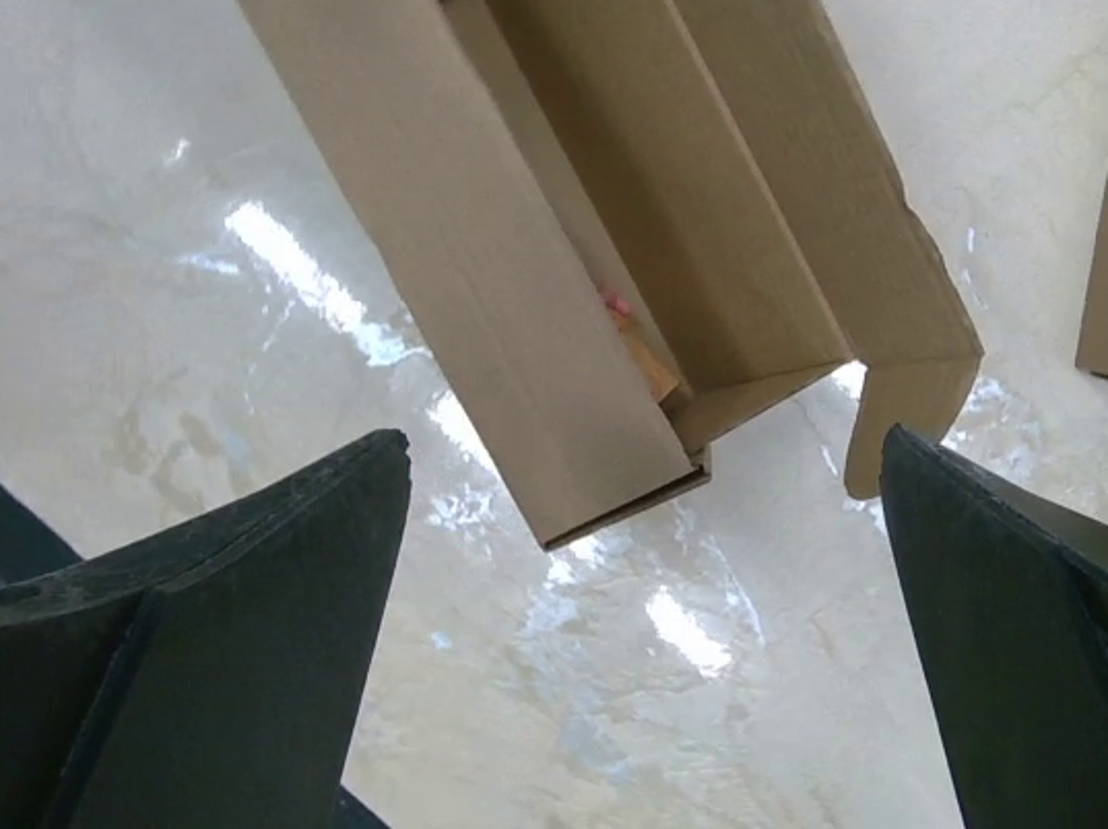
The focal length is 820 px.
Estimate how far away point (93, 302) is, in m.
0.303
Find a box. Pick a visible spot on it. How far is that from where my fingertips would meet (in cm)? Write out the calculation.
Where the fingertips would meet: at (642, 444), depth ~ 14.9 cm
Box: at (558, 56), depth ~ 27.9 cm
Ahead = object depth - fingertip depth = 27.9 - 14.9 = 13.0 cm
Right of the fingertips ~ -3.0 cm
Down from the fingertips ~ -11.8 cm
Straight-line distance = sqrt(ahead**2 + right**2 + down**2) = sqrt(13.0**2 + (-3.0)**2 + (-11.8)**2) = 17.8 cm
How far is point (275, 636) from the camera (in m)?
0.095
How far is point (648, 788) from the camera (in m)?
0.320
